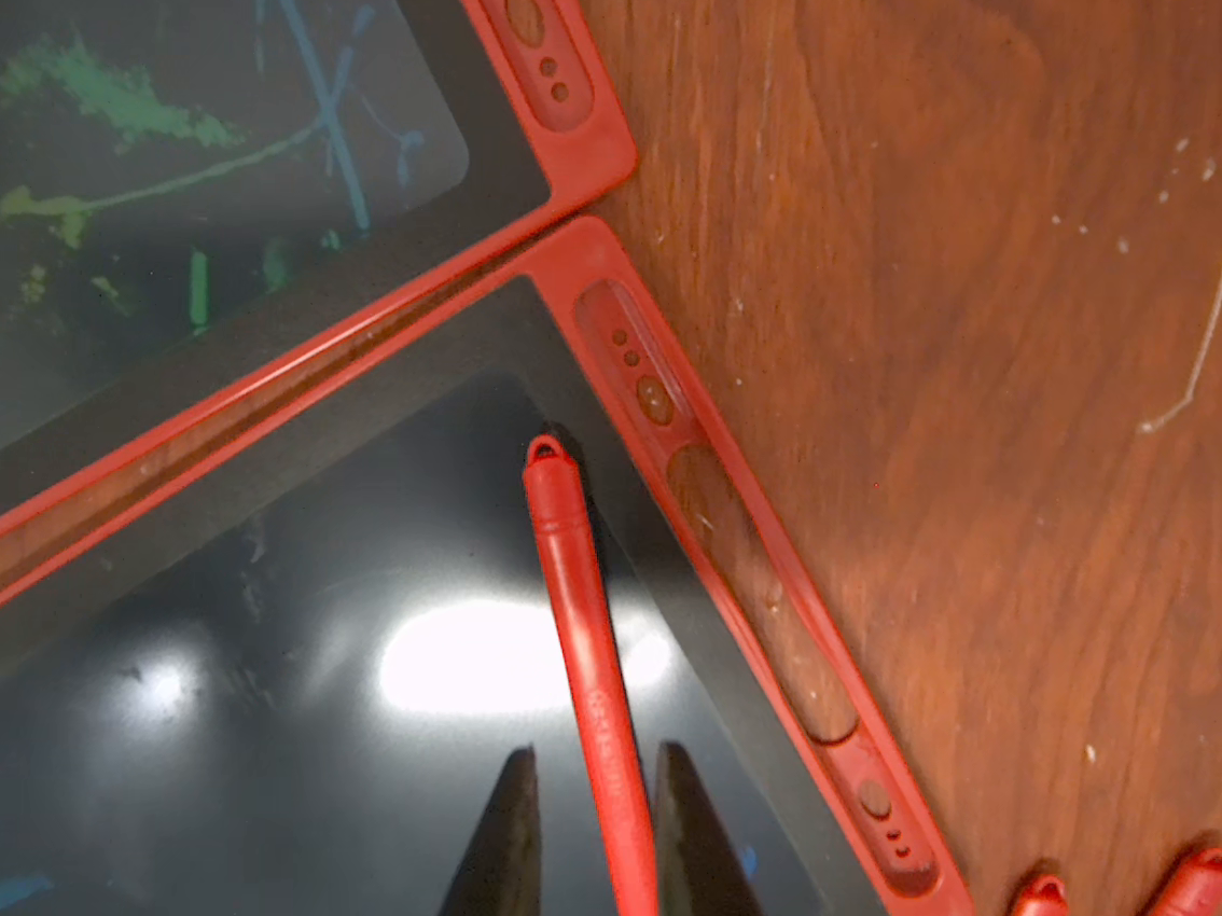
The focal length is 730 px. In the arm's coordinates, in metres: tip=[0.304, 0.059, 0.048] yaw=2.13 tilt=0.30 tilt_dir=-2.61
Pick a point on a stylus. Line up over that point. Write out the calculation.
Stylus: pixel (591, 638)
Where the gripper would land: (613, 657)
Gap right in the picture ≈ -0.004 m
Gap up in the picture ≈ 0.004 m
Picture right, in the arm's axes = (cos(yaw), sin(yaw)) = (cos(2.13), sin(2.13)) = (-0.531, 0.848)
Picture up, in the arm's axes = (-sin(yaw), cos(yaw)) = (-0.848, -0.531)
Move = gap right × picture right + gap up × picture up = -0.004 × (-0.531, 0.848) + 0.004 × (-0.848, -0.531) = (-0.001, -0.006) m
New position = tip + move = (0.304, 0.059) + (-0.001, -0.006) = (0.303, 0.053) m
Length of the move = √((-0.001)² + (-0.006)²) = 0.006 m
Lined up to begin with (within 0.02 m)? 0.006 < 0.02, so yes
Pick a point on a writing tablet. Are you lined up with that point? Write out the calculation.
Writing tablet: pixel (54, 810)
Where the gripper would land: (613, 657)
Gap right in the picture ≈ -0.106 m
Gap up in the picture ≈ -0.034 m
Picture right, in the arm's axes = (cos(yaw), sin(yaw)) = (cos(2.13), sin(2.13)) = (-0.531, 0.848)
Picture up, in the arm's axes = (-sin(yaw), cos(yaw)) = (-0.848, -0.531)
Move = gap right × picture right + gap up × picture up = -0.106 × (-0.531, 0.848) + (-0.034) × (-0.848, -0.531) = (0.085, -0.072) m
New position = tip + move = (0.304, 0.059) + (0.085, -0.072) = (0.389, -0.013) m
Length of the move = √(0.085² + (-0.072)²) = 0.111 m
Lined up (within 0.02 m)? 0.111 ≥ 0.02, so no
